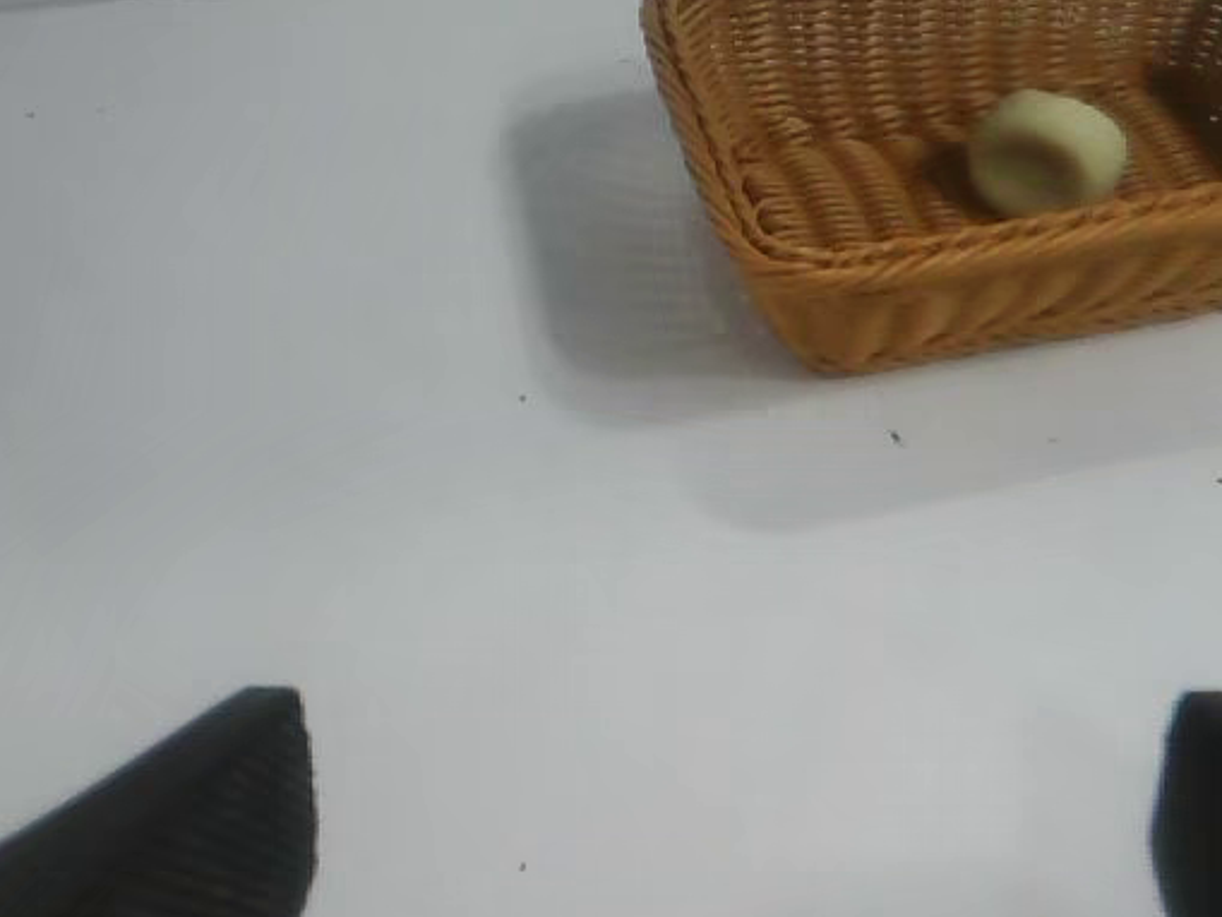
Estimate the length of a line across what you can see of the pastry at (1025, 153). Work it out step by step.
Real span ~ 5.8 cm
Opposite edges: (968, 163), (1125, 137)
Span in the image = sqrt((1125 - 968)**2 + (163 - 137)**2) = 159 px
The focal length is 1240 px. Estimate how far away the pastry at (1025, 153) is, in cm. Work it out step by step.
Depth = focal length * real span / span in the image = 1240 * 5.8 / 159 = 45.2 cm
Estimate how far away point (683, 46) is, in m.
0.44
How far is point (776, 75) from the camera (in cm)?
49.7
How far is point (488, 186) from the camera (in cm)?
51.0
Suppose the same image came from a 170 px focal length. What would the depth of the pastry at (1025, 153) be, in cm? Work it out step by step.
Depth = focal length * real span / span in the image = 170 * 5.8 / 159 = 6.2 cm
